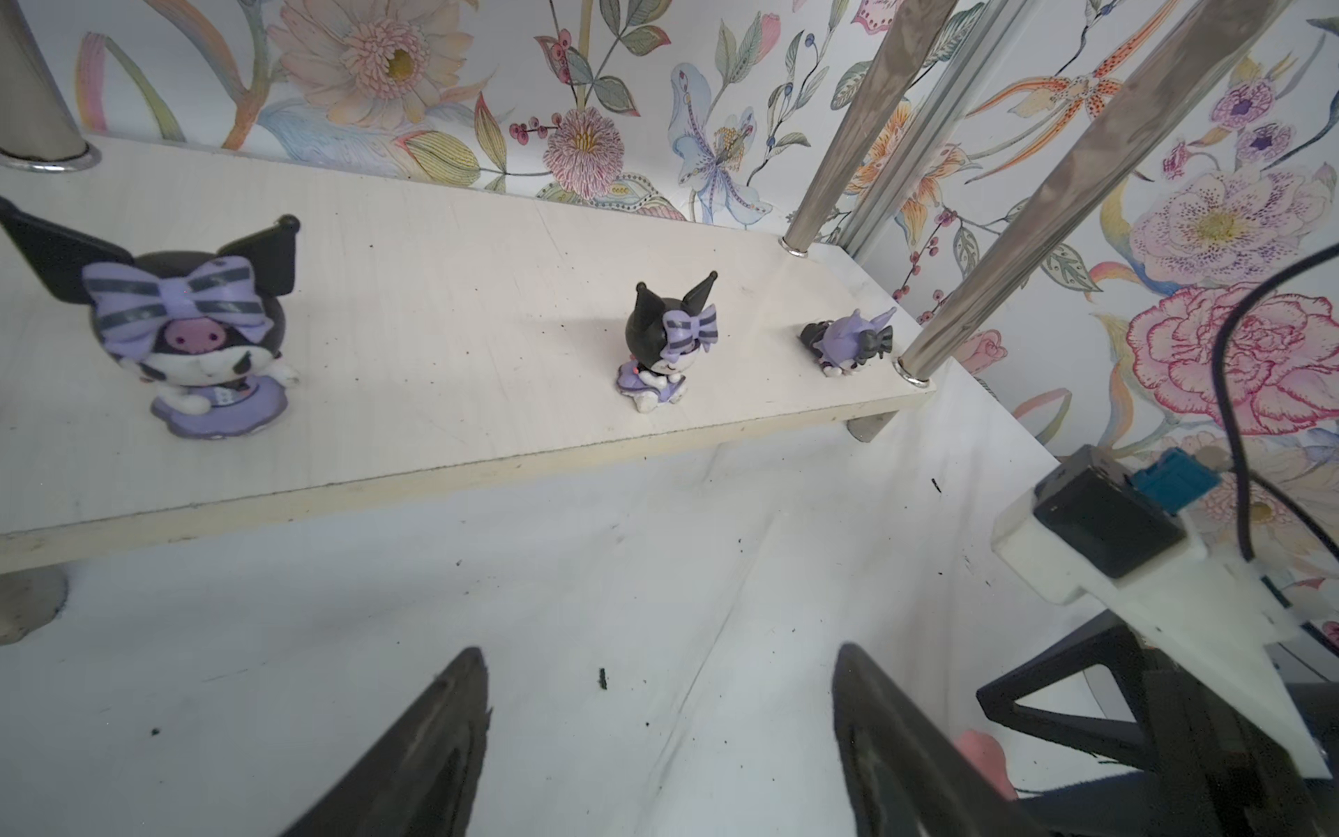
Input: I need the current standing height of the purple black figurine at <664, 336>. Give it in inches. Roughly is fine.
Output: 2
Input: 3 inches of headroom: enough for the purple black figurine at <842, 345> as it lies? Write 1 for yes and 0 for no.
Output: 1
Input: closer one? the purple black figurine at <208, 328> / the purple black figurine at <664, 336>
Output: purple black figurine at <208, 328>
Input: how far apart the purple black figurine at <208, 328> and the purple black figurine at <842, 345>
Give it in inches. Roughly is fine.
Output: 11
